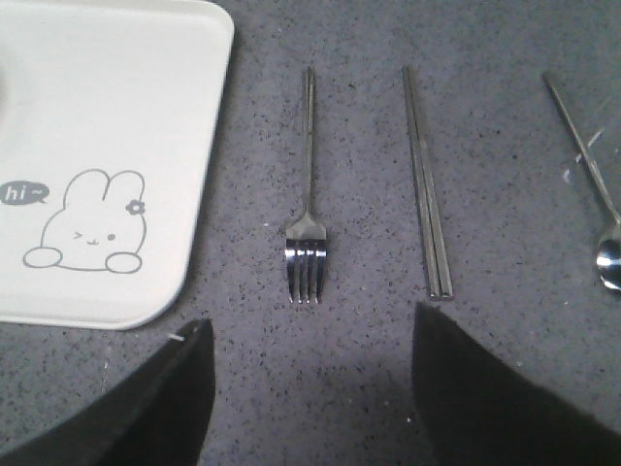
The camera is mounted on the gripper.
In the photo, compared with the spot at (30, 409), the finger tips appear higher.
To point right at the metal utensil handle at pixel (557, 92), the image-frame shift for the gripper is up.
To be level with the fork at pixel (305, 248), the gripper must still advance 16 cm.
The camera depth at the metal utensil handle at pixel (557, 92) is 36 cm.
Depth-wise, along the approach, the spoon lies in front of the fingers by 17 cm.
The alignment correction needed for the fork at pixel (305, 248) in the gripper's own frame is 1 cm left and 4 cm down.
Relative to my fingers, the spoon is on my right.
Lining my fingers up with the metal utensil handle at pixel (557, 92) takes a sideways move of 18 cm right.
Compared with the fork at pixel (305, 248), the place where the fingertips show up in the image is lower.
